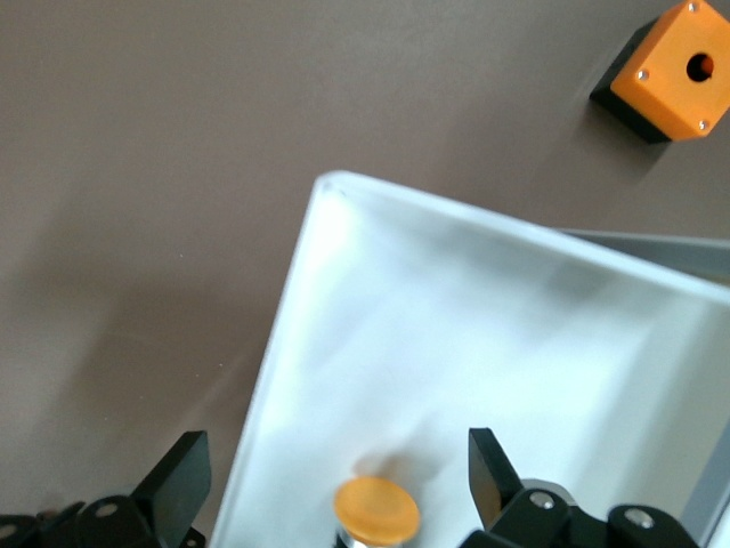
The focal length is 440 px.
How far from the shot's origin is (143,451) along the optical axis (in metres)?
0.435

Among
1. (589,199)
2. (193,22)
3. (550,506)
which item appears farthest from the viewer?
(589,199)

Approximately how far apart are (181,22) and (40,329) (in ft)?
1.004

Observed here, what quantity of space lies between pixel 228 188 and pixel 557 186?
300 mm

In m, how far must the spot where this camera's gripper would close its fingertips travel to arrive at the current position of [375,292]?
0.064

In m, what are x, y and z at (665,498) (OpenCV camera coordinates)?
(0.140, 0.105, 0.206)

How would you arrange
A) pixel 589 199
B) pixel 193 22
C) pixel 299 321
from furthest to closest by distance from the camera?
1. pixel 589 199
2. pixel 193 22
3. pixel 299 321

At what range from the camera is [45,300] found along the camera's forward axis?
405 millimetres

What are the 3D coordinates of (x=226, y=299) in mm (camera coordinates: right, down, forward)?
(-132, 22, 412)

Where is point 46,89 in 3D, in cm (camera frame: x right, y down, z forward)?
(-27.4, -15.9, 37.3)

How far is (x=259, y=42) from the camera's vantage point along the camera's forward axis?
1.227 ft

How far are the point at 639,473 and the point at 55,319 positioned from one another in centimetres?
47.0

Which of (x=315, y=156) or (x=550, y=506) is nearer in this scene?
(x=550, y=506)

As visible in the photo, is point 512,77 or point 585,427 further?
point 512,77

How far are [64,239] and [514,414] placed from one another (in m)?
0.404

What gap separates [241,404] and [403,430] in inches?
10.33

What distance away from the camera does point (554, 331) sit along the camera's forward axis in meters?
0.200

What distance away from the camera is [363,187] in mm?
185

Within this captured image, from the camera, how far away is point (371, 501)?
0.211 metres

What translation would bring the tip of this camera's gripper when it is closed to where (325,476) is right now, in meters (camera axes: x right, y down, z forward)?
(-0.010, 0.040, 0.056)

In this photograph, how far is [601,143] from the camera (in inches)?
15.74

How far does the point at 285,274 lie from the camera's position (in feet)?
1.348

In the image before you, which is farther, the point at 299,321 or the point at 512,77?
the point at 512,77

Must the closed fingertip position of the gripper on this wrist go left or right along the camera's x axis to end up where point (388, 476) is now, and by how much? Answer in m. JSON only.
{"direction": "right", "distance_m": 0.021}

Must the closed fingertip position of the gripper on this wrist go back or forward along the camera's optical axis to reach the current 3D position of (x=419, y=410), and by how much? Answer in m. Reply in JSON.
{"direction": "forward", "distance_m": 0.049}

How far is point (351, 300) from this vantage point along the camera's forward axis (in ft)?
0.653
